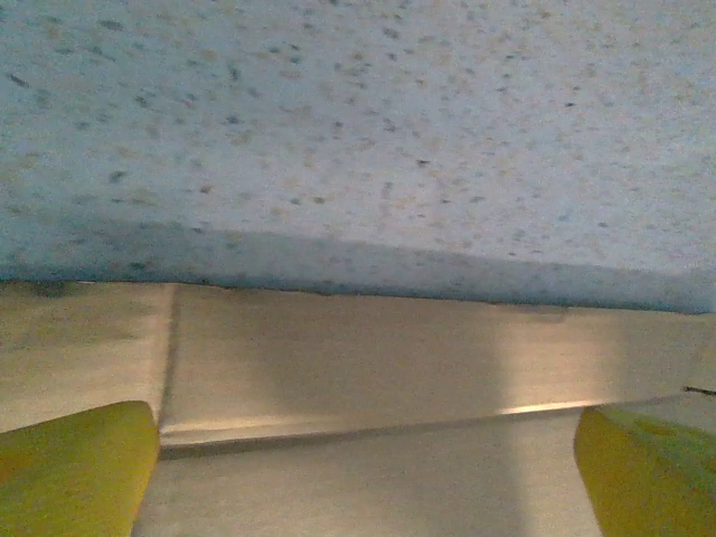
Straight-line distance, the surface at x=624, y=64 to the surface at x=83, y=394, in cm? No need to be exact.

The direct distance between the surface at x=624, y=64 and the surface at x=83, y=394 works out to 26 centimeters.

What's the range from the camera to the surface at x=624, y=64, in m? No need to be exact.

The distance between the lens and the surface at x=624, y=64 is 0.21 meters.

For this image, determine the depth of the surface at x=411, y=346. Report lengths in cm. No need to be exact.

The camera sees the surface at x=411, y=346 at a depth of 17 centimeters.

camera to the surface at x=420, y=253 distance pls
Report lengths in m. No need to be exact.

The distance from the camera to the surface at x=420, y=253 is 0.17 meters.

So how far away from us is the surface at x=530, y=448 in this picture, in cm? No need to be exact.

Measured from the camera, the surface at x=530, y=448 is 20 centimeters away.

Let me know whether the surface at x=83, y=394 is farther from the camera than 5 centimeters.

yes

